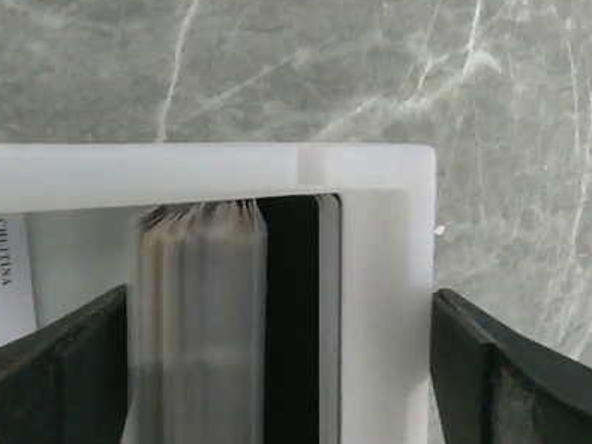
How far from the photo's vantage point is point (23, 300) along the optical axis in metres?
0.158

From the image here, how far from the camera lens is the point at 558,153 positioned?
0.946ft

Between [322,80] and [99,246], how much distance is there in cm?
9.7

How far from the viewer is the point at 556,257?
0.296 meters

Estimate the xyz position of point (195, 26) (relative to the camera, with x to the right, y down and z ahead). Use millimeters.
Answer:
(-31, -61, 184)

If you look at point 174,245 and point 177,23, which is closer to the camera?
point 174,245

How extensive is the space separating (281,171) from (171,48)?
0.288ft

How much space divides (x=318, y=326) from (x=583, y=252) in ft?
0.758

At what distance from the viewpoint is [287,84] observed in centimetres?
20.3

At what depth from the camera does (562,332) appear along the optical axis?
30.5 centimetres

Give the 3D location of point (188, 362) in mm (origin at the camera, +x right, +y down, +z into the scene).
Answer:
(-23, 30, 126)

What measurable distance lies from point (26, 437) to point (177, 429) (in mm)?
59

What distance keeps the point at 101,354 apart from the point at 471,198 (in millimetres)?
194

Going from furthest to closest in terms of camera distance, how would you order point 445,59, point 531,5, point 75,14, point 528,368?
point 531,5, point 445,59, point 75,14, point 528,368

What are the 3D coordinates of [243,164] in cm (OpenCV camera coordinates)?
(-1.0, -1.1, 10.9)

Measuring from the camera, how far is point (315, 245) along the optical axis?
128 millimetres

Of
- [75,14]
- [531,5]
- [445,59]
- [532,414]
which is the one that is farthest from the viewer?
[531,5]

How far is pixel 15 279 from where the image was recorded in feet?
0.512

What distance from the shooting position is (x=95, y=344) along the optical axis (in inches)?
4.22

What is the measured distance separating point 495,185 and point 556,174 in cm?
4.6

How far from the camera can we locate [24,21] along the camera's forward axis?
159 mm

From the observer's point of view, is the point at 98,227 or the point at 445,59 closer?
the point at 98,227

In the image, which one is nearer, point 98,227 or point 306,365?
point 306,365
